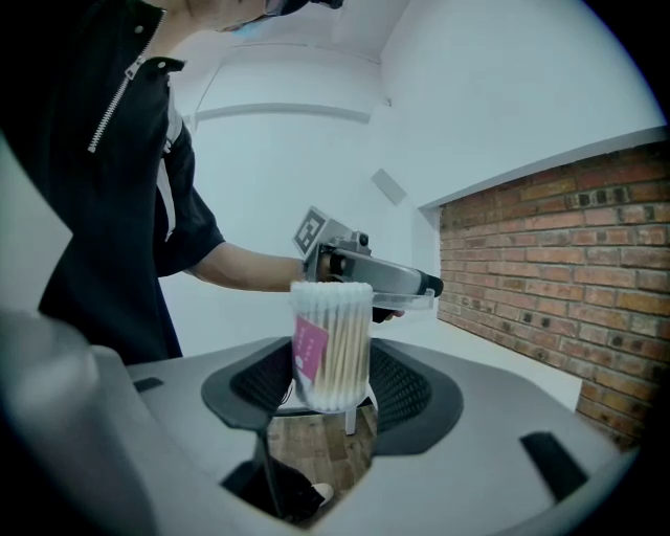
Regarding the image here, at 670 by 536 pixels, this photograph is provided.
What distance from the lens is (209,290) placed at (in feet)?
2.489

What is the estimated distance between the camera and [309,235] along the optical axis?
206mm

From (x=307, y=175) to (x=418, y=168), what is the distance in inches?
25.39

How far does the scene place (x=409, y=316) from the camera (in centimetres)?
82.0

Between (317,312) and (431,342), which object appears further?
(431,342)

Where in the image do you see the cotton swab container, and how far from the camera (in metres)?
[332, 347], 0.074 metres

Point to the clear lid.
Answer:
(403, 304)

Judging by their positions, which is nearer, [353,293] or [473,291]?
[353,293]

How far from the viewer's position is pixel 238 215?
81.6 cm

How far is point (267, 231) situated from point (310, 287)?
864 mm

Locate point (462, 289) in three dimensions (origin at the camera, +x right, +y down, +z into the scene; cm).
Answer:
(66.2, 14.2, 67.7)

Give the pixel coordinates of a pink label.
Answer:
(309, 351)

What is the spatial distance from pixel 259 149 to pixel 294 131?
10.27 inches

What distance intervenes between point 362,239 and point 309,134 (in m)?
1.041

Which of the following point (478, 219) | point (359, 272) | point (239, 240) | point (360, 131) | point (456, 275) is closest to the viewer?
point (359, 272)

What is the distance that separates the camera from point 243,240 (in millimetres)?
824

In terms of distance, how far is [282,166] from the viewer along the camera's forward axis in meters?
0.845

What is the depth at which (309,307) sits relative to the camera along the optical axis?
0.251ft

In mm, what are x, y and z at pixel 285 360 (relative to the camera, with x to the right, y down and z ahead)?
(-28, 57, 80)

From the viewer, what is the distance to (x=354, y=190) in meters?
0.907
